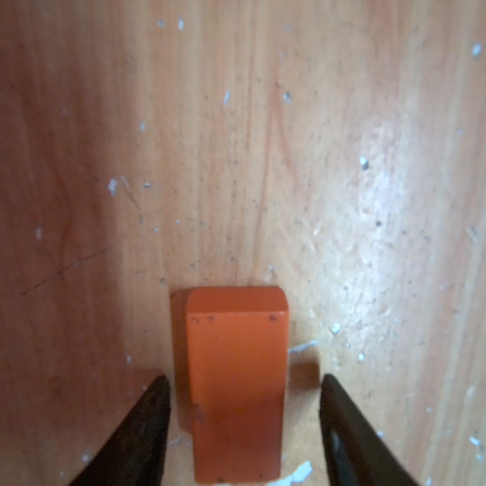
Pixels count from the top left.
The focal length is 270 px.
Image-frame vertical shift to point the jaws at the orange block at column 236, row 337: Up.
